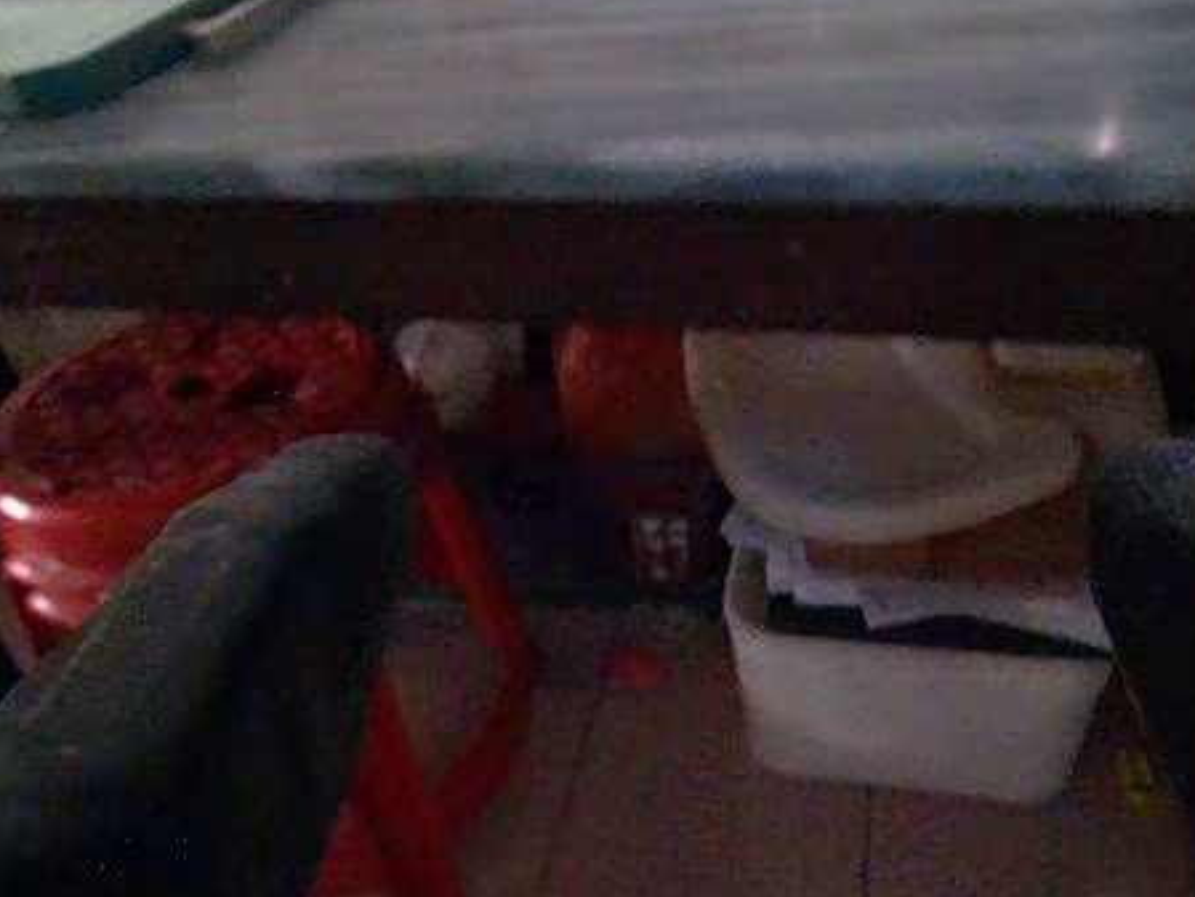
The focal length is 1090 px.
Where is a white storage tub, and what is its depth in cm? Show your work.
Pixel: (948, 719)
Opposite edges: (736, 654), (1076, 752)
Size in pixels = sqrt((1076 - 736)^2 + (752 - 654)^2) = 354 px
Real size ≈ 29.0 cm
Distance = focal length * real size / size in pixels = 1090 * 29.0 / 354 = 89.3 cm
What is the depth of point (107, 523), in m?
0.650
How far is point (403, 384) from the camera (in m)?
0.785
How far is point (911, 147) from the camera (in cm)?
40.0
